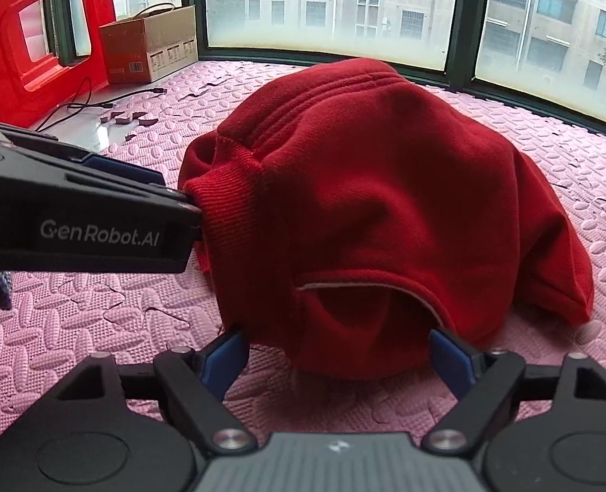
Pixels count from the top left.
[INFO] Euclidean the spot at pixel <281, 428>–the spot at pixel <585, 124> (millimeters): 722
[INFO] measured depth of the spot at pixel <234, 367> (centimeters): 11.9
